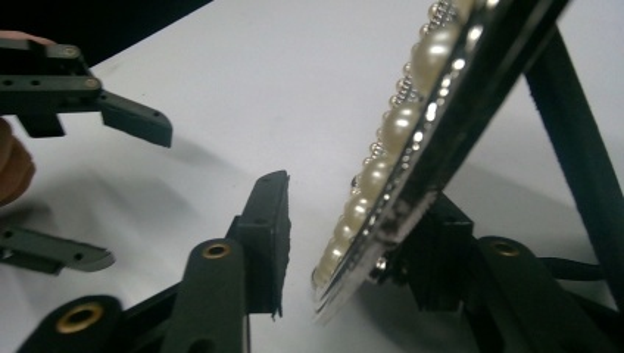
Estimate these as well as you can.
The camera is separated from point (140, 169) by 23.9 centimeters.
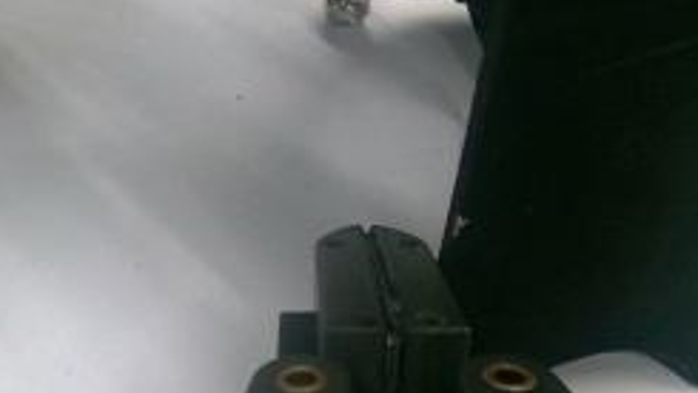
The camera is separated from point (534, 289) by 9.3 centimeters.
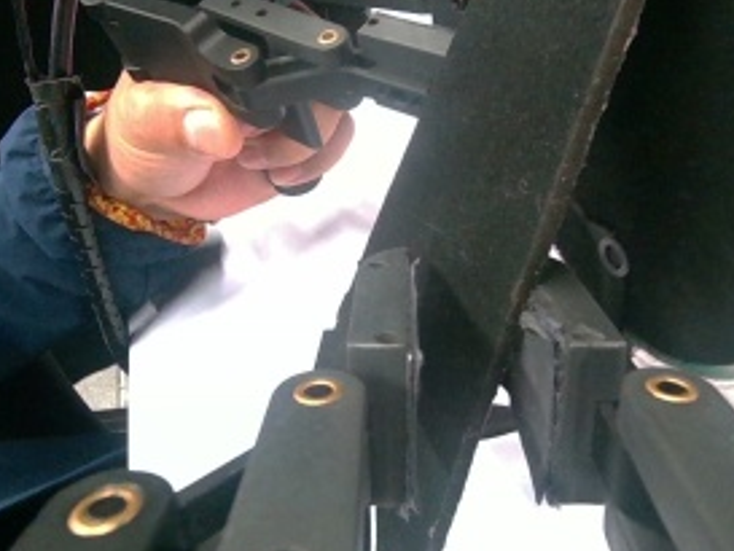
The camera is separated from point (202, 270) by 32.8 centimeters.
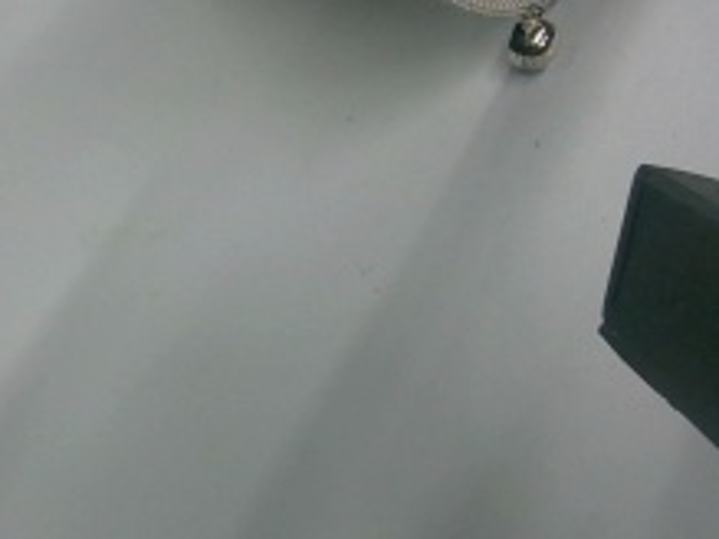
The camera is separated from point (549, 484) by 13.8 centimeters.
